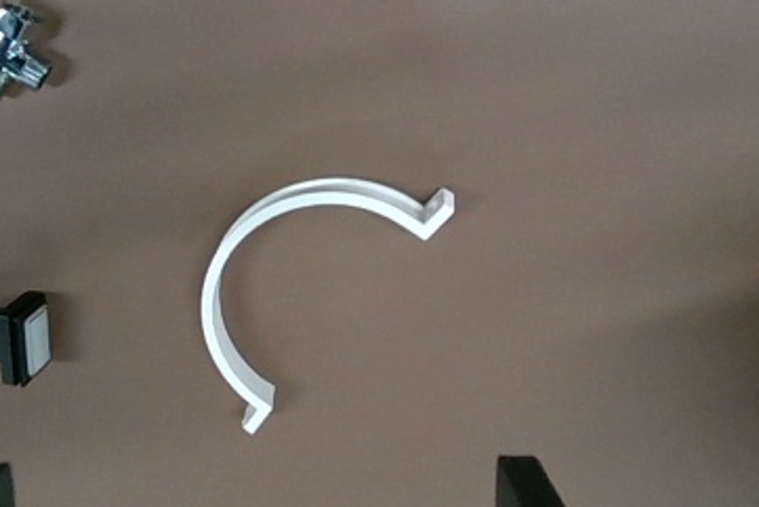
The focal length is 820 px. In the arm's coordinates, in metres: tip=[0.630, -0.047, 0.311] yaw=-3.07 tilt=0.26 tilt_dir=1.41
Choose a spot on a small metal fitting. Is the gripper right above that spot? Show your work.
Small metal fitting: at (11, 53)
Where the gripper would land: (325, 88)
Error right in the image ~ -0.175 m
Error up in the image ~ 0.025 m
Image right, in the arm's axes = (cos(yaw), sin(yaw)) = (cos(-3.07), sin(-3.07)) = (-0.997, -0.072)
Image up, in the arm's axes = (-sin(yaw), cos(yaw)) = (0.072, -0.997)
Move = error right * image right + error up * image up = -0.175 * (-0.997, -0.072) + 0.025 * (0.072, -0.997) = (0.176, -0.012) m
Goal = tip + move = (0.630, -0.047) + (0.176, -0.012) = (0.806, -0.059) m
Length of the move = sqrt(0.176**2 + (-0.012)**2) = 0.176 m
Lined up (within 0.02 m)? 0.176 >= 0.02, so no
